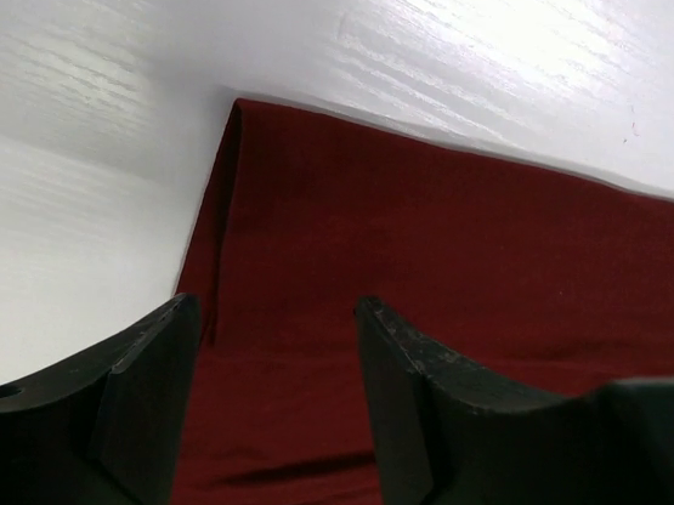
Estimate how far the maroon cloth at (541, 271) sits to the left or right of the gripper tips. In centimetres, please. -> right 12.0
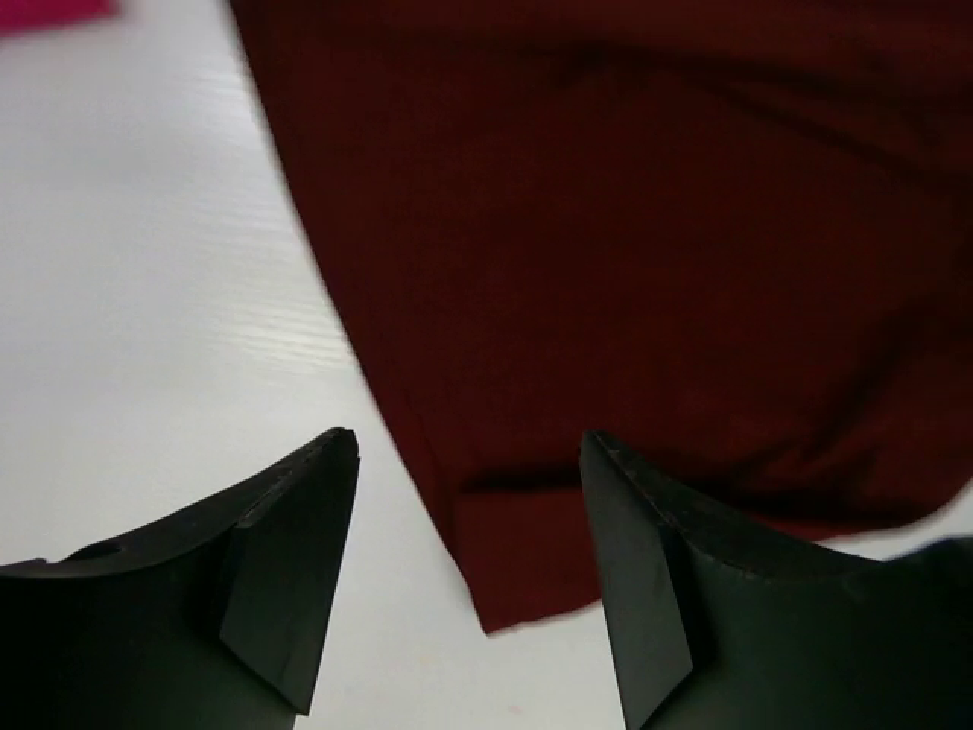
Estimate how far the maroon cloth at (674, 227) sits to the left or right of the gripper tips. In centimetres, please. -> right 8.5
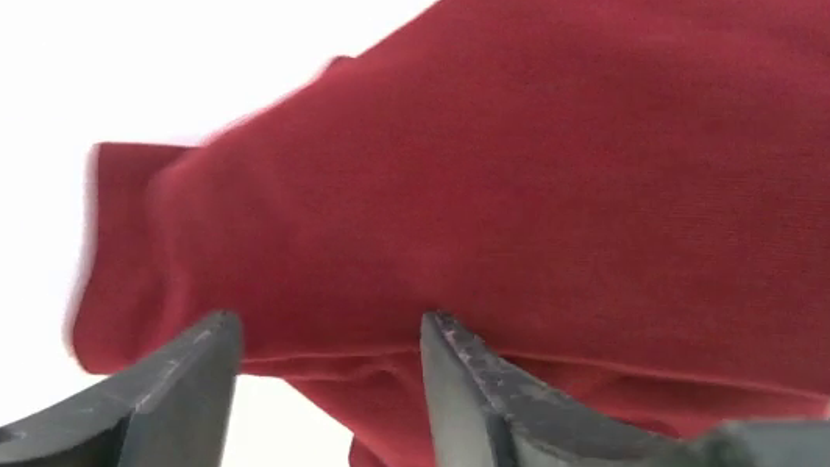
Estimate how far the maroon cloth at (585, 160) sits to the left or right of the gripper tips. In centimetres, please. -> right 5.4
